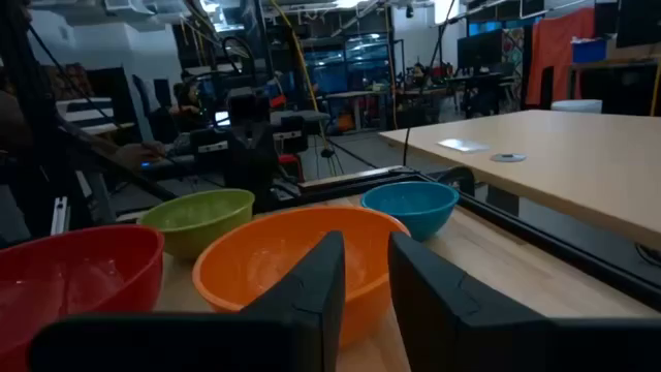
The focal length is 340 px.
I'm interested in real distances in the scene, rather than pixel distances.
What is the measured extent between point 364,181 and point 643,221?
1.730 feet

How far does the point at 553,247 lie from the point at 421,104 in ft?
14.636

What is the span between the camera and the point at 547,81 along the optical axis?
3.512m

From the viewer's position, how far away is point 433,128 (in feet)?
4.219

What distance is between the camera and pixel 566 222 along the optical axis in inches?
20.67

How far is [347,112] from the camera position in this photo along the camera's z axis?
541.5cm

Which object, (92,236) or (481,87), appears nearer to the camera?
(92,236)

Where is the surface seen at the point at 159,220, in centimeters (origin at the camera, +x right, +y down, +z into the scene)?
(-29.3, 5.6, 56.5)

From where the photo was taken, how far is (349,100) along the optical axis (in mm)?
5381

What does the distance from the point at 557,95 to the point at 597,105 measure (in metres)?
1.001

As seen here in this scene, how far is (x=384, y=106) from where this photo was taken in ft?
17.568

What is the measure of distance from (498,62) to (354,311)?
419.1 cm

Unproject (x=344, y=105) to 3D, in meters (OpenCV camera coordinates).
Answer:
(0.196, -1.321, 5.398)

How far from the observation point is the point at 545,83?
138.93 inches

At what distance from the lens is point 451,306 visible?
2.49 inches

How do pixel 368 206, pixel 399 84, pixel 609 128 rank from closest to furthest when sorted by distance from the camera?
pixel 368 206
pixel 609 128
pixel 399 84

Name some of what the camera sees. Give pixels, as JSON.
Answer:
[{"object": "orange bowl", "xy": [297, 254]}]

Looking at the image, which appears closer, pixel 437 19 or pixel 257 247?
pixel 257 247
